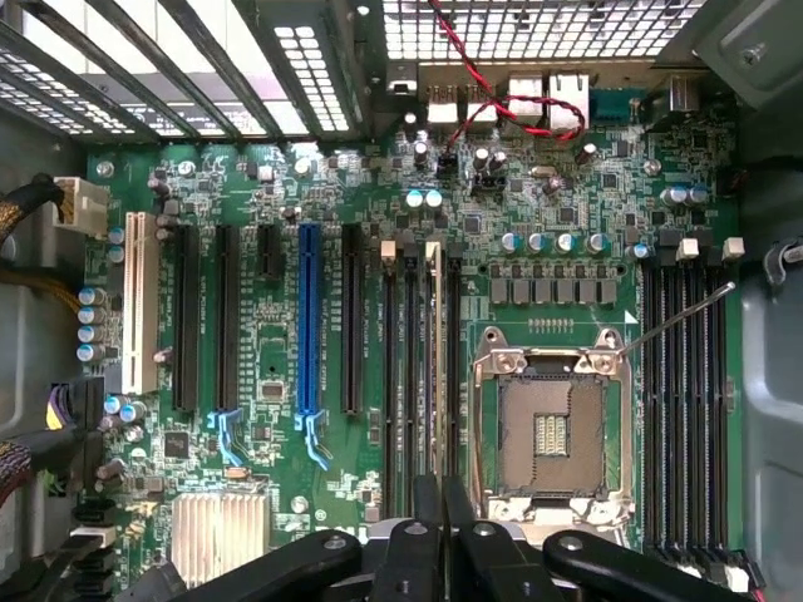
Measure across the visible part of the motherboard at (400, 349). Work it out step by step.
True span ≈ 32.1 cm
Edges: (86, 369), (741, 329)
Apparent span = sqrt((741 - 86)^2 + (369 - 329)^2) = 656 px
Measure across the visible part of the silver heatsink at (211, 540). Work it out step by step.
True span ≈ 4.6 cm
Edges: (172, 540), (268, 542)
Apparent span = sqrt((268 - 172)^2 + (542 - 540)^2) = 96 px
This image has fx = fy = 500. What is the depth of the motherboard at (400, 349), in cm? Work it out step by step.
Depth = focal length * true span / apparent span = 500 * 32.1 / 656 = 24.5 cm
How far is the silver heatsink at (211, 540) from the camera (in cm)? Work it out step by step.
Depth = focal length * true span / apparent span = 500 * 4.6 / 96 = 24.0 cm
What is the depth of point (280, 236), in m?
0.244
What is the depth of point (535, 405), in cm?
23.6
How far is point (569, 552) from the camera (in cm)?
9.2
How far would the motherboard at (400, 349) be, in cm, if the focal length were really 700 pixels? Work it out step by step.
Depth = focal length * true span / apparent span = 700 * 32.1 / 656 = 34.3 cm
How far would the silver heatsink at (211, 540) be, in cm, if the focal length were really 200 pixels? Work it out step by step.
Depth = focal length * true span / apparent span = 200 * 4.6 / 96 = 9.6 cm
